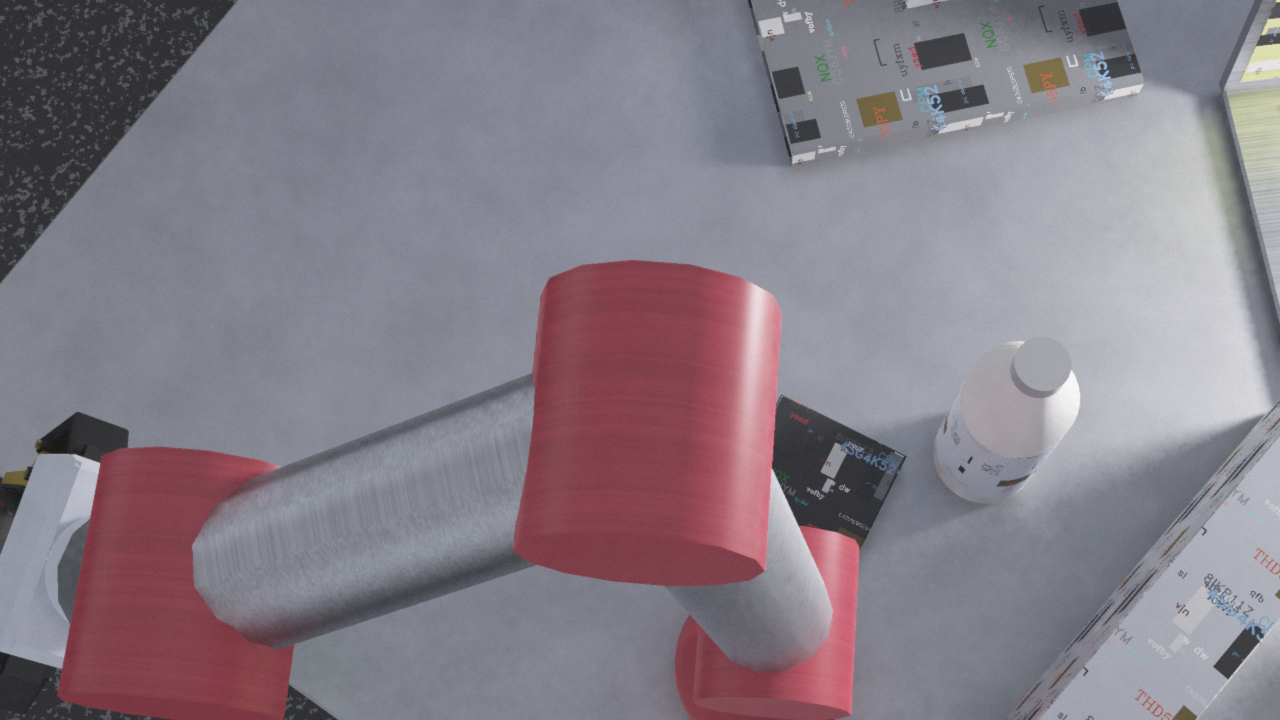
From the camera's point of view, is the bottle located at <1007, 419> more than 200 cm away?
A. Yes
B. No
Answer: B
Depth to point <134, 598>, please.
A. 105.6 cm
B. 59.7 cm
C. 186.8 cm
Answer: B
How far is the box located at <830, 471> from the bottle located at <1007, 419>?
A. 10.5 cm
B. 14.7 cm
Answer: B
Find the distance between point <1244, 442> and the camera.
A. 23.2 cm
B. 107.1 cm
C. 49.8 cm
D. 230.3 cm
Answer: B
